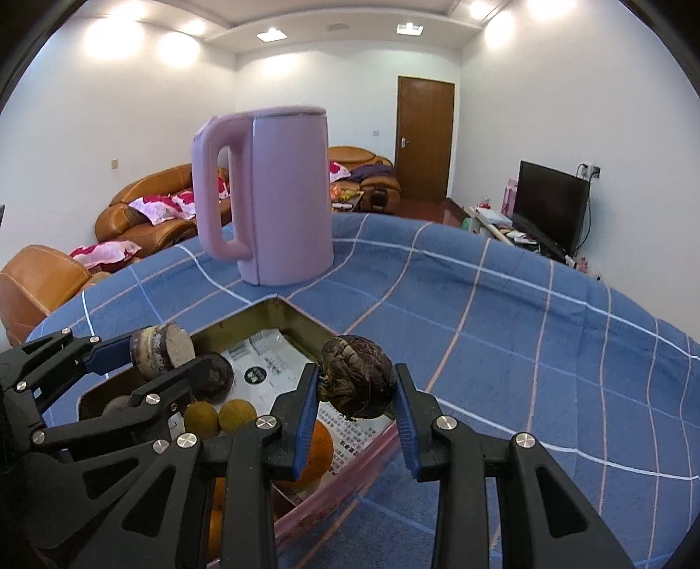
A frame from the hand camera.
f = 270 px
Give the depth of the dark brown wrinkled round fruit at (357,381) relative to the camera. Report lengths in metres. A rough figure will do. 0.10 metres, roughly.
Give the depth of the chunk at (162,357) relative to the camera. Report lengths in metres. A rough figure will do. 0.11 metres, roughly.
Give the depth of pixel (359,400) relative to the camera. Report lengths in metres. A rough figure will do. 0.10 metres, roughly.
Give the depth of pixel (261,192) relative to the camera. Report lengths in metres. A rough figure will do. 0.26 metres, roughly.
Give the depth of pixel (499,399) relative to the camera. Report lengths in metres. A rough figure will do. 0.18 metres, roughly.
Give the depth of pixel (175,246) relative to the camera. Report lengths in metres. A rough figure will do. 0.36 metres, roughly.
